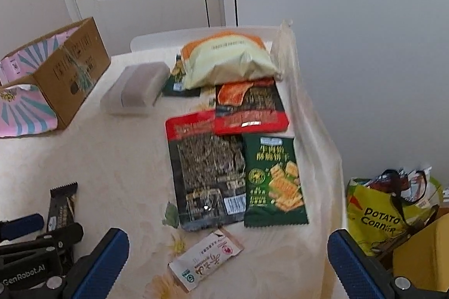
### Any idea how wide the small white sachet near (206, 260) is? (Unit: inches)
1.0 inches

